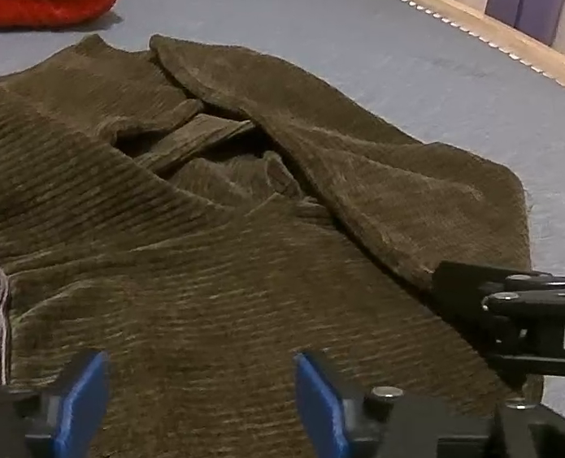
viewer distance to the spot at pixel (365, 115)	67.9 cm.
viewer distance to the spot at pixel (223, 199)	49.0 cm.
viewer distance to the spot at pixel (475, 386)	37.3 cm.
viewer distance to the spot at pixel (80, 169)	41.4 cm.
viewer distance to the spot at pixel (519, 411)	9.6 cm.
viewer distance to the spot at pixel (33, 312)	33.3 cm.
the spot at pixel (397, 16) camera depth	132.0 cm.
